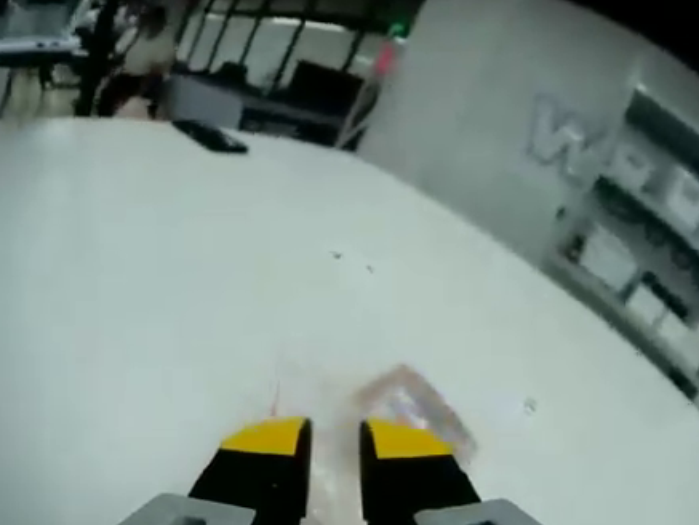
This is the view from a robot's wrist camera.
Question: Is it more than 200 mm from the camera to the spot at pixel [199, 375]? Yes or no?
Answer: No.

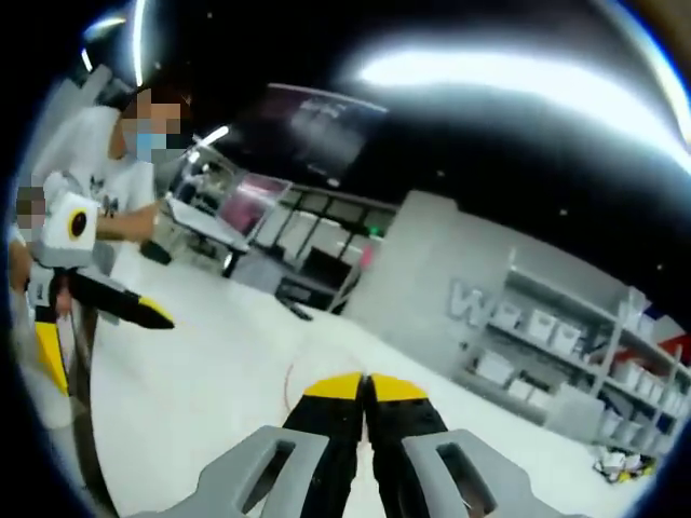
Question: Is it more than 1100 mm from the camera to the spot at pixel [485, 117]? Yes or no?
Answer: Yes.

